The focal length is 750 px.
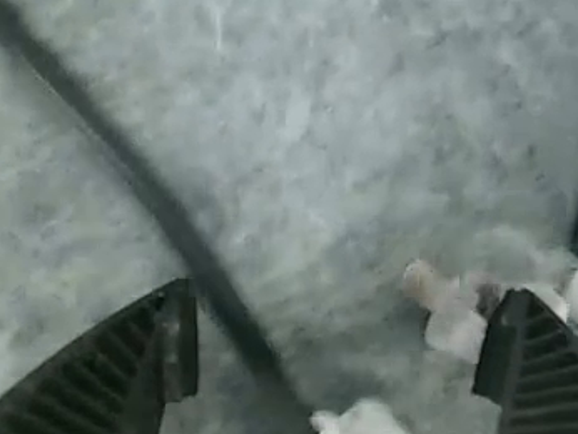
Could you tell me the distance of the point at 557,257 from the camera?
0.15 meters

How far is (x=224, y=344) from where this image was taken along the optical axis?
0.440 feet

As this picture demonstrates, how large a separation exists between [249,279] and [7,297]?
4.0 cm

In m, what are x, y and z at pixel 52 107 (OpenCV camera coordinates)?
(-0.036, -0.017, 0.113)

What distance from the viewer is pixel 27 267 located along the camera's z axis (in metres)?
0.12

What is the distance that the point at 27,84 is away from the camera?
0.11 meters

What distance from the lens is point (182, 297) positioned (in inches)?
4.84

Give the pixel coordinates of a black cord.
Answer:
(32, 55)

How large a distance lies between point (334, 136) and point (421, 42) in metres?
0.02

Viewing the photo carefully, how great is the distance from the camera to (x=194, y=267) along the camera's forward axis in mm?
126

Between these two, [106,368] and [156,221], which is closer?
[106,368]

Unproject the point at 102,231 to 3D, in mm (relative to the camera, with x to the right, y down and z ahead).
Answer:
(-30, 2, 121)

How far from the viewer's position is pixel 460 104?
131 millimetres

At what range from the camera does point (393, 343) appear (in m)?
0.14

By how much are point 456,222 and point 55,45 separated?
0.250ft

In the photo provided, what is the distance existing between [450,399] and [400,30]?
72 millimetres

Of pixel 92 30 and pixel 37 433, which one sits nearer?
pixel 37 433

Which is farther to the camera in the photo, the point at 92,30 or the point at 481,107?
the point at 481,107
